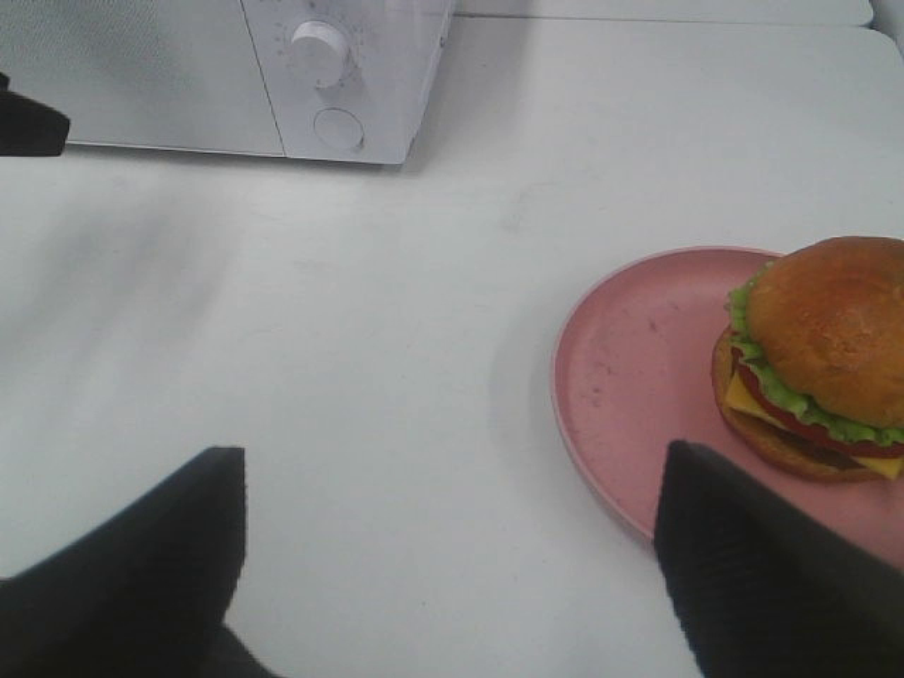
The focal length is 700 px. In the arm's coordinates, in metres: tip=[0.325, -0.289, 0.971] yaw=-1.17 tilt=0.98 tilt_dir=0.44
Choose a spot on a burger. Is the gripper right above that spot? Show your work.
Burger: at (821, 360)
Going straight down, the gripper lands: below the picture
Offset right in the picture ≈ 0.153 m
Offset up in the picture ≈ 0.113 m
Picture right, in the arm's axes = (cos(yaw), sin(yaw)) = (cos(-1.17), sin(-1.17)) = (0.390, -0.921)
Picture up, in the arm's axes = (-sin(yaw), cos(yaw)) = (0.921, 0.390)
Move = offset right · picture right + offset up · picture up = 0.153 · (0.390, -0.921) + 0.113 · (0.921, 0.390) = (0.164, -0.097) m
Target = tip + move = (0.325, -0.289) + (0.164, -0.097) = (0.489, -0.386) m
Length of the move = √(0.164² + (-0.097)²) = 0.191 m
Lined up (within 0.02 m)? 0.191 ≥ 0.02, so no
